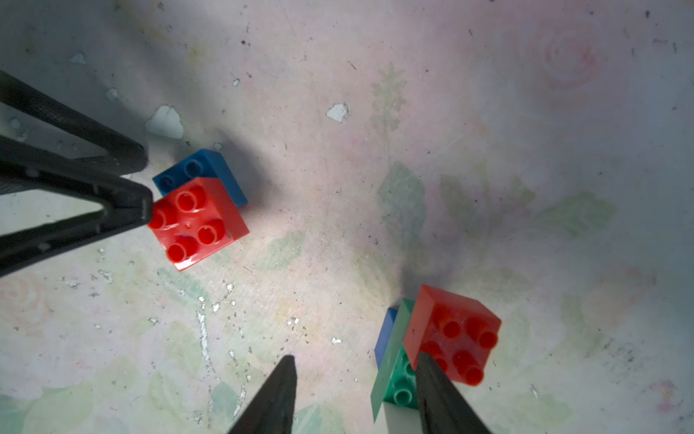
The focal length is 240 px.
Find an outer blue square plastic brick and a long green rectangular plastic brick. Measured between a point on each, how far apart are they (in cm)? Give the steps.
Outer blue square plastic brick: pixel (386, 329), depth ≈ 15.4 cm
Long green rectangular plastic brick: pixel (396, 383), depth ≈ 12.9 cm
Gap in the image plane ≈ 1.6 cm
Depth gap = 15.4 - 12.9 = 2.5 cm
Total distance = √(gap in the image plane² + depth gap²) = √(1.6² + 2.5²) = 3.0 cm
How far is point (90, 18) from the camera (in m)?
0.136
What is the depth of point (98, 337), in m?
0.160
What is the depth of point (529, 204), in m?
0.159
